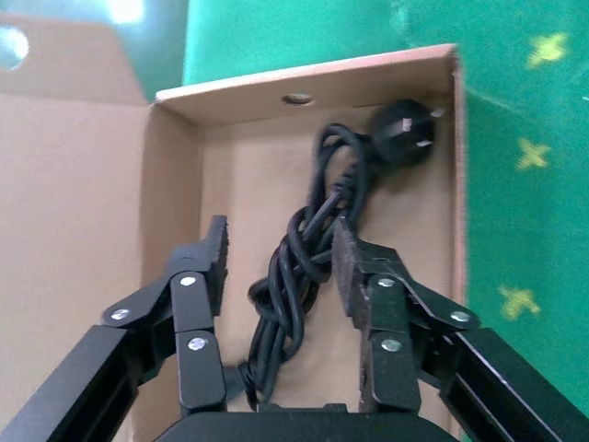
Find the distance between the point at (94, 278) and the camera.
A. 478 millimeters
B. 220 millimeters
B. 220 millimeters
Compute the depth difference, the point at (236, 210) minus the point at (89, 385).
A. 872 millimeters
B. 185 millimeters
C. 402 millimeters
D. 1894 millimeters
B. 185 millimeters
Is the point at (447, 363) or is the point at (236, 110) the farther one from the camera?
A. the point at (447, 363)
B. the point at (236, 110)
B. the point at (236, 110)
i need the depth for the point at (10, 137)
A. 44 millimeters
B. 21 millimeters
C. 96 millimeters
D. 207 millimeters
D. 207 millimeters
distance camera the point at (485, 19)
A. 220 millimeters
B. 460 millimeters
A. 220 millimeters
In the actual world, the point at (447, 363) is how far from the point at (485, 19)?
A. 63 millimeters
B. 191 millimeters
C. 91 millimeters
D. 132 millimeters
B. 191 millimeters
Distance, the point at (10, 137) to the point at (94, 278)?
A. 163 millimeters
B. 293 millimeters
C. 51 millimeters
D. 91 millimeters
D. 91 millimeters
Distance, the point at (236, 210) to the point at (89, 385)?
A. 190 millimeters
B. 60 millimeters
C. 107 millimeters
A. 190 millimeters
